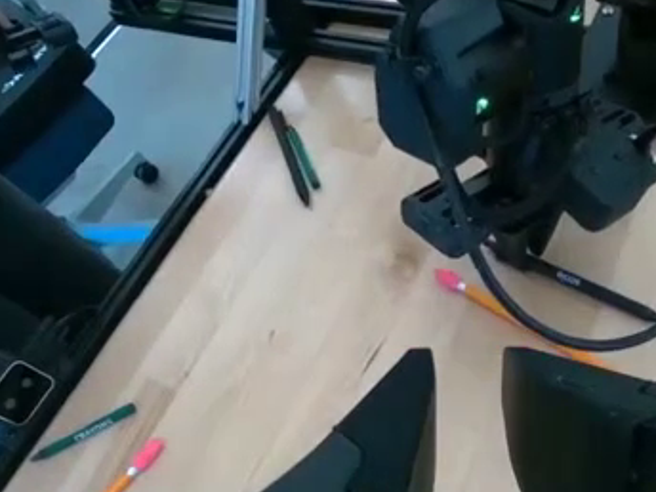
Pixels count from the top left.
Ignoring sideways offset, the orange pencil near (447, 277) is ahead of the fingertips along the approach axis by 35.7 centimetres.
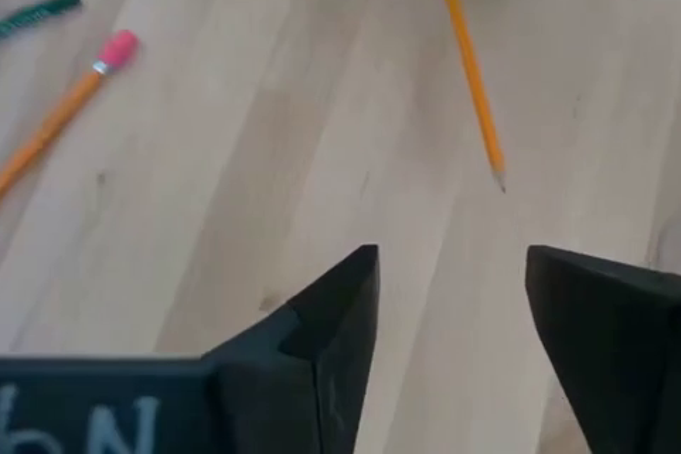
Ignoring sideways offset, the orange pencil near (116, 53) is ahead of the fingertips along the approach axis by 19.2 centimetres.
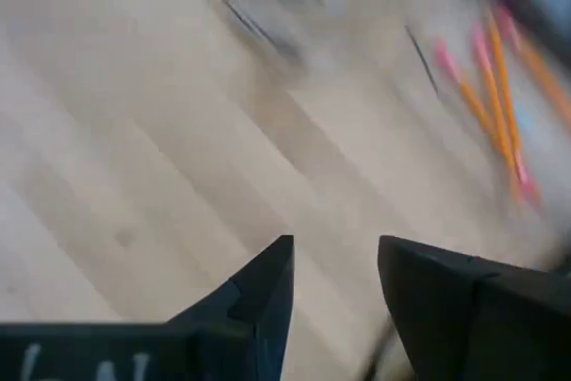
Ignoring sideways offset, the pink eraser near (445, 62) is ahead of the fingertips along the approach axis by 30.3 centimetres.
